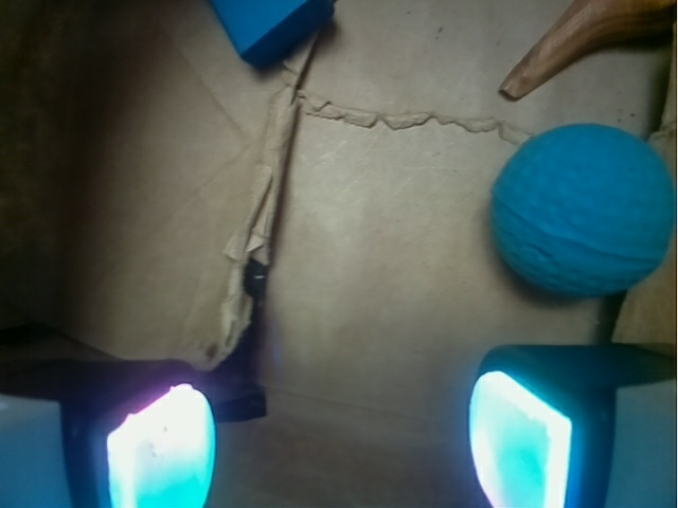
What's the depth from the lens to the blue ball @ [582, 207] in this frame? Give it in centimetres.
Depth: 7.0 centimetres.

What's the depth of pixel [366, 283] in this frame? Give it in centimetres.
Depth: 10.6 centimetres.

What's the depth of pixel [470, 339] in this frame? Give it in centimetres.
Depth: 10.1 centimetres.

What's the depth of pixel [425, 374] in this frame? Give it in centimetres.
Depth: 10.4 centimetres.

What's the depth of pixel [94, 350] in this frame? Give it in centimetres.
Depth: 12.1 centimetres.

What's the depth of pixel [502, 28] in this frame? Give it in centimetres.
Depth: 9.5 centimetres.

